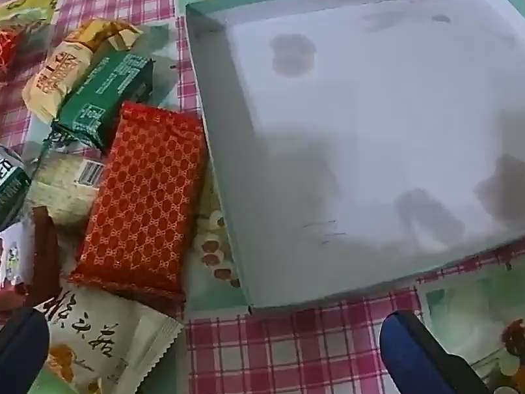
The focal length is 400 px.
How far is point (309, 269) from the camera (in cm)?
20.4
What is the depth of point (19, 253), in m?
0.191
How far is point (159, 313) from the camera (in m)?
0.196
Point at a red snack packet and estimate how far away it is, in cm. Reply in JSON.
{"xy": [136, 234], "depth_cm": 21.1}
